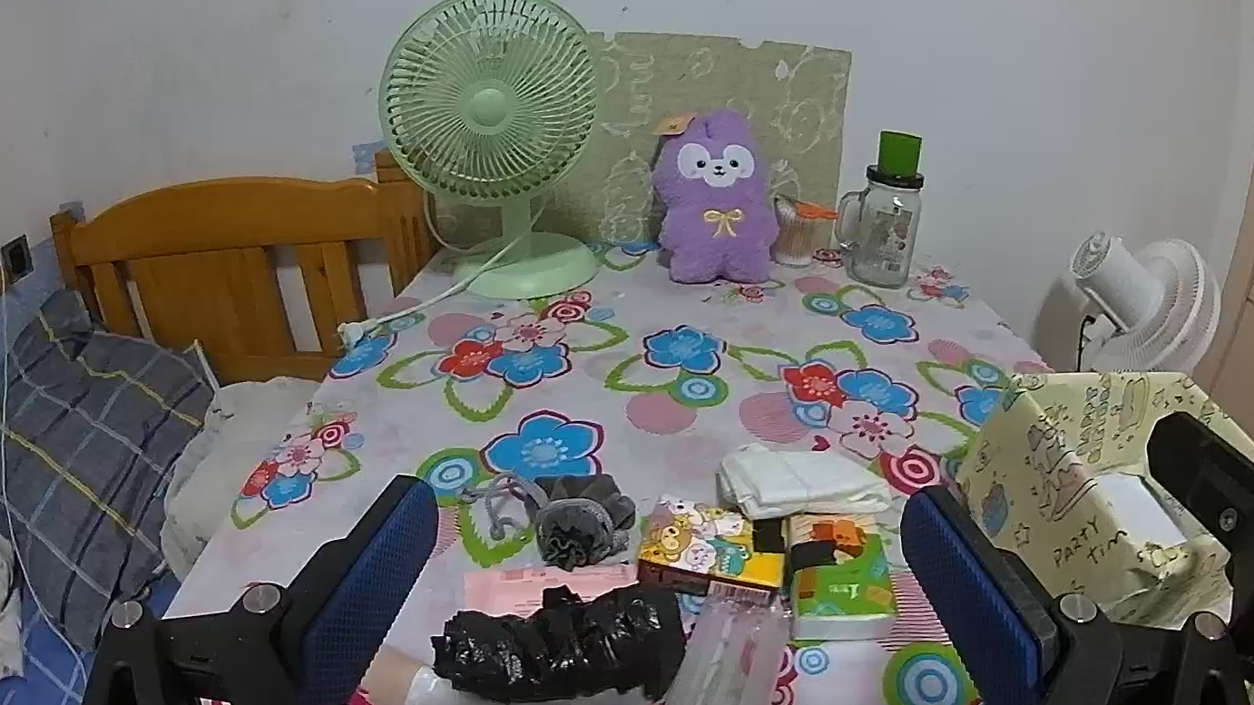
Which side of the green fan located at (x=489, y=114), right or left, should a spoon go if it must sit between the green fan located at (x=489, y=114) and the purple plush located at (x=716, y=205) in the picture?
right
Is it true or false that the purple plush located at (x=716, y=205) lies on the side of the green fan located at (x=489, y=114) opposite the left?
true
